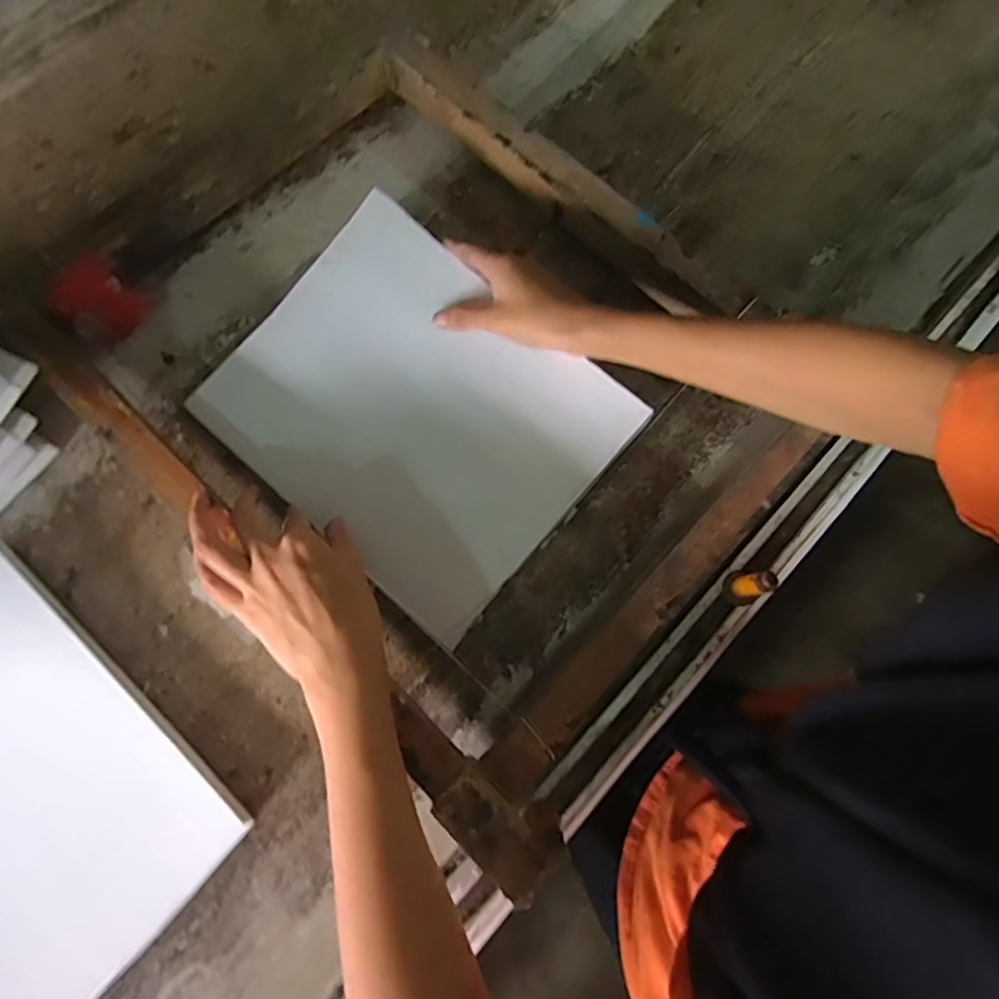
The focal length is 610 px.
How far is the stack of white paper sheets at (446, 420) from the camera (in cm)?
44.8
